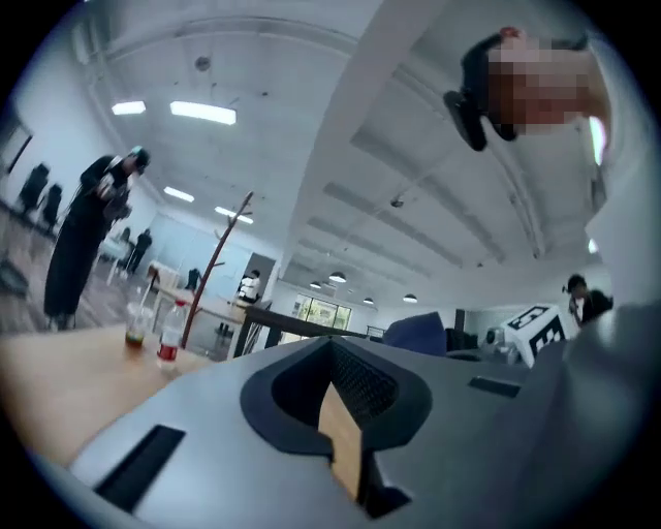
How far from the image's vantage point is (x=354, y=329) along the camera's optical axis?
23.079ft

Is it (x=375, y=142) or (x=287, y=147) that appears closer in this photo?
(x=375, y=142)

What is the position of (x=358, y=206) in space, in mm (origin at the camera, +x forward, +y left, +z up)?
(3584, -695, 1353)

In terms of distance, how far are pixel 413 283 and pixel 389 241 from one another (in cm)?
307.1

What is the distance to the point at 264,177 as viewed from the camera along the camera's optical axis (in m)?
3.571

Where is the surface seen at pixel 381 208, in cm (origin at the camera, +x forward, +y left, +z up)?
(345.2, -121.2, 127.6)

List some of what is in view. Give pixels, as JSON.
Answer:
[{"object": "bottle", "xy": [169, 342]}]

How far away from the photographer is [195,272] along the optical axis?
411.6cm

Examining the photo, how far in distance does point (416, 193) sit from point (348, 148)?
1607 mm

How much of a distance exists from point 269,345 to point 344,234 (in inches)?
173.34

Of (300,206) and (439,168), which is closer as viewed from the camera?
(300,206)

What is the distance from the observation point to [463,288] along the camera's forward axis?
4885mm

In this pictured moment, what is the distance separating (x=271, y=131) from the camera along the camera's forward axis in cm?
235.1

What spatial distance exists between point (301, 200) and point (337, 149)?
30.98 inches

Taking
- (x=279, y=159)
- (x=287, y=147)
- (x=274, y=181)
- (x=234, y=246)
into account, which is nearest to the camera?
(x=287, y=147)

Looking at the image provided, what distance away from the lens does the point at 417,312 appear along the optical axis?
20.566 feet

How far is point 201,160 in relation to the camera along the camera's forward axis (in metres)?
3.134

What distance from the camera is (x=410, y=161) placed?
7.210 feet
